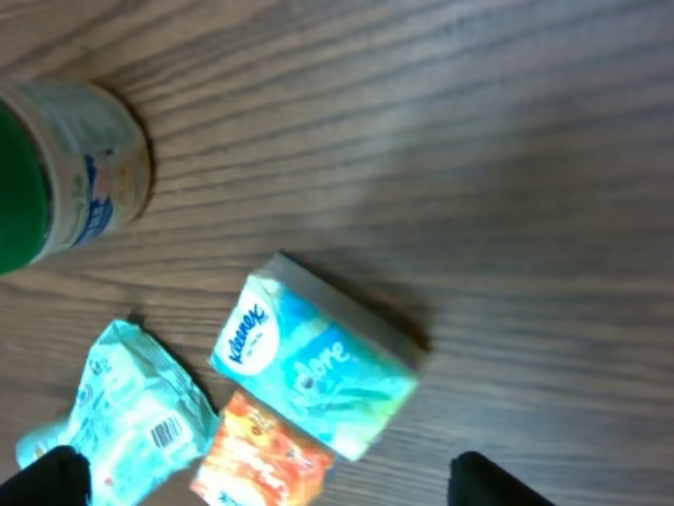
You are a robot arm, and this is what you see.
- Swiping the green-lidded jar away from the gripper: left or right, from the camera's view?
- left
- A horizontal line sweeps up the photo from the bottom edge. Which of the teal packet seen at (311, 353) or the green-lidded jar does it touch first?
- the teal packet
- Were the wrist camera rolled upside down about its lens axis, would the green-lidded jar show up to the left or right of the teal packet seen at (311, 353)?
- right
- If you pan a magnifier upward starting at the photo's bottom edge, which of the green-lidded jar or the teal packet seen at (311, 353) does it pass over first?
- the teal packet
